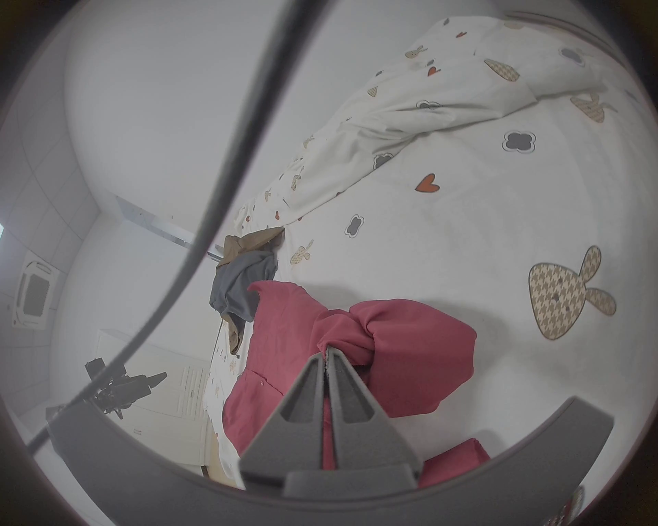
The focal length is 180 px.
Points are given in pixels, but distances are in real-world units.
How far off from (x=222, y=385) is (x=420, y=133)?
3.317 feet

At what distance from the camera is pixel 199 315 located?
243.6 cm

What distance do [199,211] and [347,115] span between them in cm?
164.9

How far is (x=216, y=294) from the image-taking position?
1.824 ft

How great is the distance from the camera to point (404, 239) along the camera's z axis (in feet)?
0.714

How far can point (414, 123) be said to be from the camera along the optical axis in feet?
0.762

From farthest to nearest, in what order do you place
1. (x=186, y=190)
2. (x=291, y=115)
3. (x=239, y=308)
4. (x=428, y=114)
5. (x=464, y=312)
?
1. (x=186, y=190)
2. (x=291, y=115)
3. (x=239, y=308)
4. (x=428, y=114)
5. (x=464, y=312)

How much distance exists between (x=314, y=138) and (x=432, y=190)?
707 mm

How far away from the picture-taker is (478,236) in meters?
0.143

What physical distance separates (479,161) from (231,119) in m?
1.105

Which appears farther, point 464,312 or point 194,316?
point 194,316

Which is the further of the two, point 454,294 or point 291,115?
point 291,115

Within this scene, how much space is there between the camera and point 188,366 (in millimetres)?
1859

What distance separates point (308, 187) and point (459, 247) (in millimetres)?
435

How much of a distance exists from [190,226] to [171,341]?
1761 mm

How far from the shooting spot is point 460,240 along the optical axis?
158 millimetres

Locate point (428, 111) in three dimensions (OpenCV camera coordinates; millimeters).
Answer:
(158, -237, 201)

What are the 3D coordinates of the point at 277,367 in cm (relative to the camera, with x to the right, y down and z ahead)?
(-9.4, 19.3, 29.6)

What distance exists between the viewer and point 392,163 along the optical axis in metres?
0.302

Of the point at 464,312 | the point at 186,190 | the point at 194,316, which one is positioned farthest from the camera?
the point at 194,316

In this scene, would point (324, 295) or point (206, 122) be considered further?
point (206, 122)

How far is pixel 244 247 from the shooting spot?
563 mm

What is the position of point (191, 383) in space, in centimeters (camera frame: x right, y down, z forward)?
(-183.1, 161.1, 173.1)
